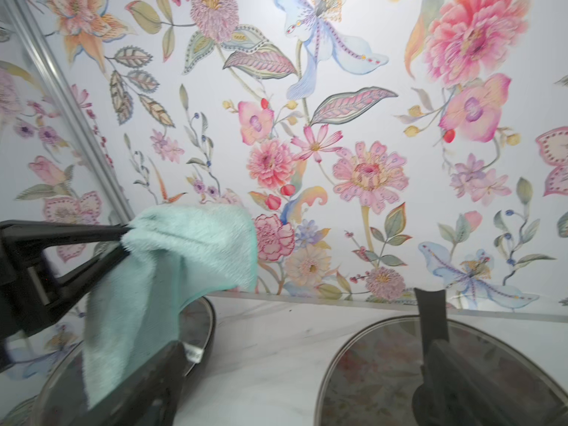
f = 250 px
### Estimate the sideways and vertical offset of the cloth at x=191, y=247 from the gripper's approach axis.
left by 9.4 centimeters; down by 2.4 centimeters

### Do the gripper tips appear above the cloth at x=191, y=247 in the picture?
no

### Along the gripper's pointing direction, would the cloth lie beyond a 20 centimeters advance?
no

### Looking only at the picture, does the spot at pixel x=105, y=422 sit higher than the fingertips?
no

